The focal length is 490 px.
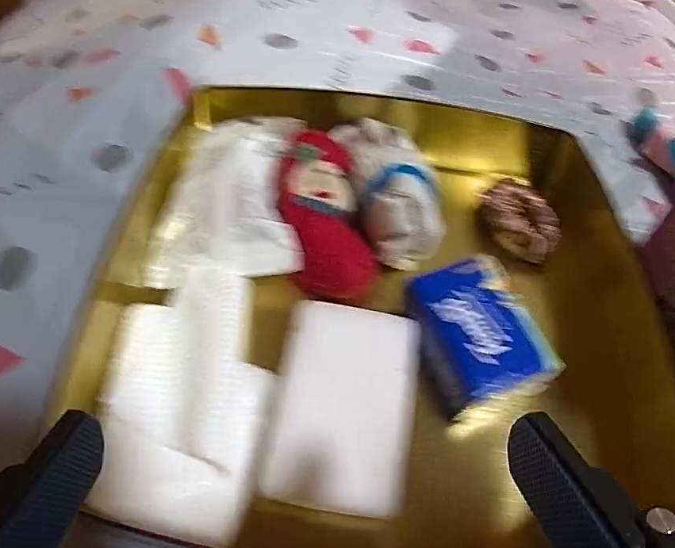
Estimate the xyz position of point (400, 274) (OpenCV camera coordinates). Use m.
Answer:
(0.037, 0.001, 0.283)

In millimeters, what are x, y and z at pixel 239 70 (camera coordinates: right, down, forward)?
(-86, -181, 402)

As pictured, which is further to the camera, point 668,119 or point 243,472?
point 668,119

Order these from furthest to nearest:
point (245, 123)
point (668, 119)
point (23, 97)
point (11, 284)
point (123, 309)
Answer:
point (668, 119)
point (23, 97)
point (245, 123)
point (11, 284)
point (123, 309)

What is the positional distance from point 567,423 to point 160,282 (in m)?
0.24

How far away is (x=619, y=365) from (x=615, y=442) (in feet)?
0.14

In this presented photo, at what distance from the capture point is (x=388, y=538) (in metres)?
0.19

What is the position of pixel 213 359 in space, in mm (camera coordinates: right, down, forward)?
(-57, 40, 219)

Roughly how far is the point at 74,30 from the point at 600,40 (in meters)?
0.71

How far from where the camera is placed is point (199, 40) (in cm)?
39.8

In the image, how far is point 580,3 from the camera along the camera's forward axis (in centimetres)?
62.3

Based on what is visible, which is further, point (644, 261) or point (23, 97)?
point (23, 97)

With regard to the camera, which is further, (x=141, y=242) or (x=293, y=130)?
(x=293, y=130)

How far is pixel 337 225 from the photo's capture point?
0.26 m

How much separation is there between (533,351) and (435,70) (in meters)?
0.35

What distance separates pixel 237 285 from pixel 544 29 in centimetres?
60.7

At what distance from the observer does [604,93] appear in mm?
502

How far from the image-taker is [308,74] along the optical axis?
1.368ft

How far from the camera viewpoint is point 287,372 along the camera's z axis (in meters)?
0.22

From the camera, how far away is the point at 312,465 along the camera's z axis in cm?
19.3

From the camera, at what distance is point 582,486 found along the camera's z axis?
0.08 m

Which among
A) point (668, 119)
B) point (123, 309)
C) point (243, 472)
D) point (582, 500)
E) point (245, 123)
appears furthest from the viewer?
point (668, 119)

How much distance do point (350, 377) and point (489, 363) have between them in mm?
64
